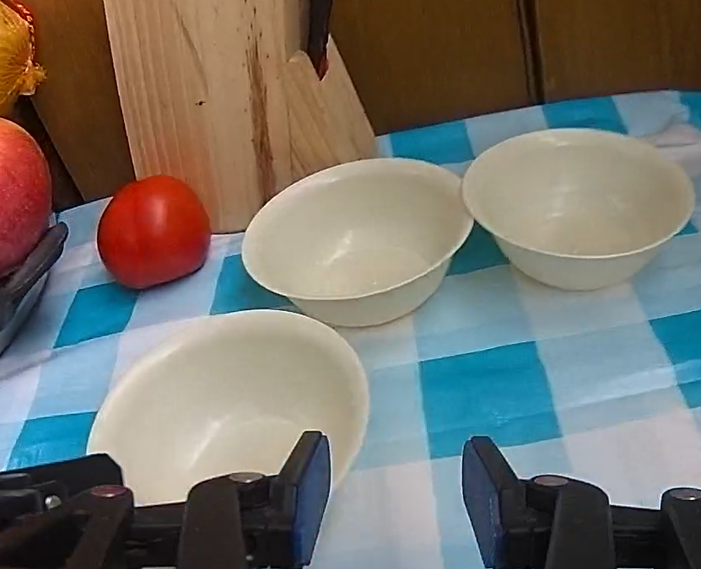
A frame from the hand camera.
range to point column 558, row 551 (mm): 72
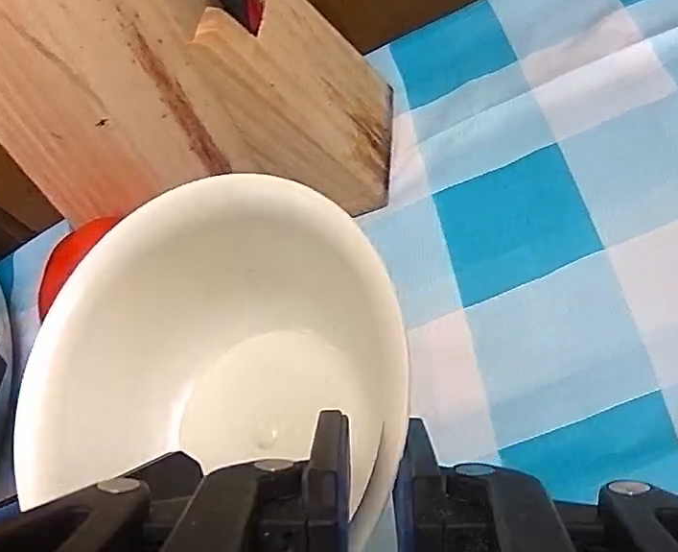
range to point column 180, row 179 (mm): 306
